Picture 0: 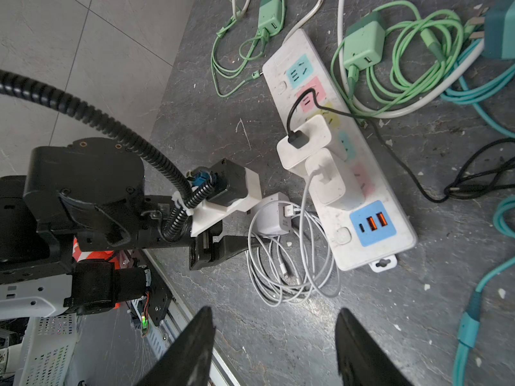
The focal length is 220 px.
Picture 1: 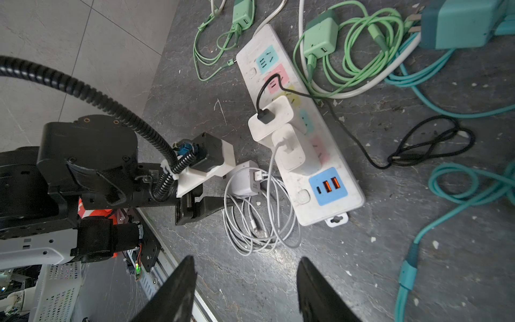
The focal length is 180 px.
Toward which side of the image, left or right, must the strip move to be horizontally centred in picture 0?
left

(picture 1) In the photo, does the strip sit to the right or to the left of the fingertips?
right

